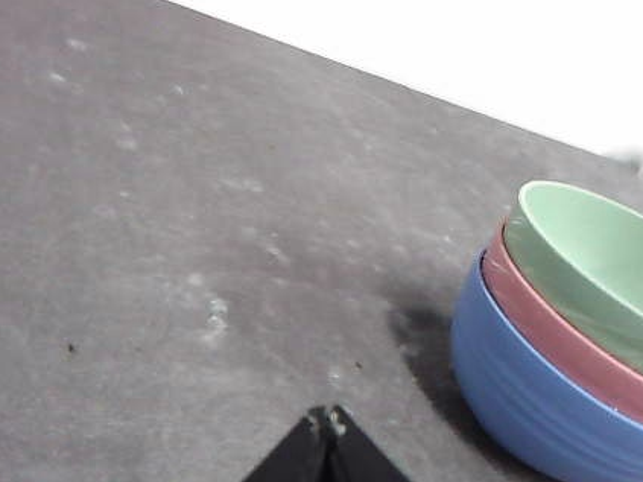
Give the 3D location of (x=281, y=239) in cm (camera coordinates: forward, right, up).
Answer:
(43.1, -2.5, 0.1)

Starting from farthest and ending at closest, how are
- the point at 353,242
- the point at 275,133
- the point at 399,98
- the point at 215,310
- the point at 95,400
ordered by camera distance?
the point at 399,98 > the point at 275,133 > the point at 353,242 > the point at 215,310 > the point at 95,400

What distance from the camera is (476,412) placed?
34.4cm

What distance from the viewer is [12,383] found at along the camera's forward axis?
0.254m

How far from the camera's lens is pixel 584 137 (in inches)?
41.57

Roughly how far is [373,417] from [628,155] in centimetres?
93.1

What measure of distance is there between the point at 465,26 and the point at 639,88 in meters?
0.324

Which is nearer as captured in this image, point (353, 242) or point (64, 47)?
point (353, 242)

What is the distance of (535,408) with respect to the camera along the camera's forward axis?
1.031 feet

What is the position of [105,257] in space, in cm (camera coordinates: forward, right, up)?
(33.9, -10.5, -0.8)

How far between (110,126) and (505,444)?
309 mm

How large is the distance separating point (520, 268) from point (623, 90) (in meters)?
0.829

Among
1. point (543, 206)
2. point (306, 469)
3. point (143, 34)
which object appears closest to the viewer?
point (306, 469)

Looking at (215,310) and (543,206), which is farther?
(543,206)

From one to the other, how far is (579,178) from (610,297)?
0.675 m

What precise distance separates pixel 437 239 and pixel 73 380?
13.23 inches

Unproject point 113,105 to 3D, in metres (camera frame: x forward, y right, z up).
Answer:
(0.480, -0.142, 0.092)

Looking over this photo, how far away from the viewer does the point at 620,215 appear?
1.290 feet

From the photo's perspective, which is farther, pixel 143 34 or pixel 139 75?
pixel 143 34

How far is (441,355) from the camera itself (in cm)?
40.3

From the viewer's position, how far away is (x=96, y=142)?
42.9 centimetres

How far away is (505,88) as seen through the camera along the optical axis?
95.5 centimetres

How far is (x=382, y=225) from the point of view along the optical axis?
1.696 ft
